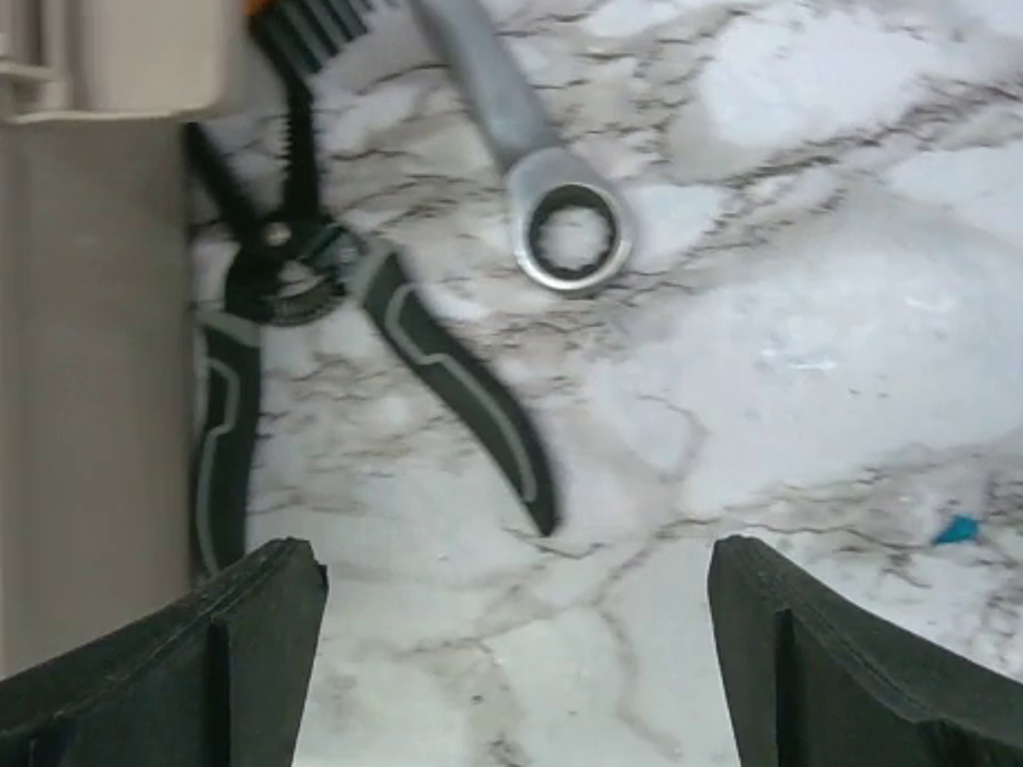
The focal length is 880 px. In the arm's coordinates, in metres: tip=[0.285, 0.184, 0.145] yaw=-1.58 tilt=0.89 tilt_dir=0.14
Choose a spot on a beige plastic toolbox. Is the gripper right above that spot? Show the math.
Beige plastic toolbox: at (67, 243)
Spot straight below the gripper: (603, 510)
Error right in the picture ≈ -0.121 m
Error up in the picture ≈ 0.072 m
Picture right, in the arm's axes = (cos(yaw), sin(yaw)) = (cos(-1.58), sin(-1.58)) = (-0.009, -1.000)
Picture up, in the arm's axes = (-sin(yaw), cos(yaw)) = (1.000, -0.009)
Move = error right * picture right + error up * picture up = -0.121 * (-0.009, -1.000) + 0.072 * (1.000, -0.009) = (0.073, 0.120) m
Goal = tip + move = (0.285, 0.184) + (0.073, 0.120) = (0.358, 0.304) m
Distance to move = sqrt(0.073^2 + 0.120^2) = 0.140 m
Lined up (within 0.02 m)? 0.140 >= 0.02, so no
